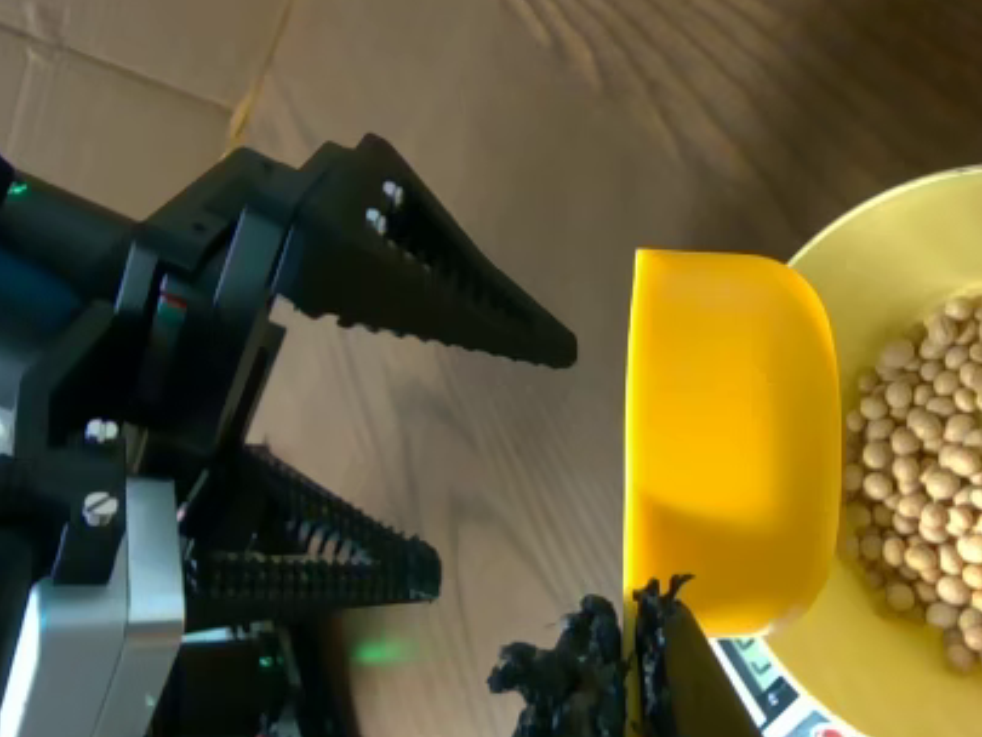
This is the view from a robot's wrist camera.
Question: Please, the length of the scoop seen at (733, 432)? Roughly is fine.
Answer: 6 cm.

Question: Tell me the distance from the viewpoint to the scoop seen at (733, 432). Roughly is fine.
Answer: Somewhere near 11 cm.

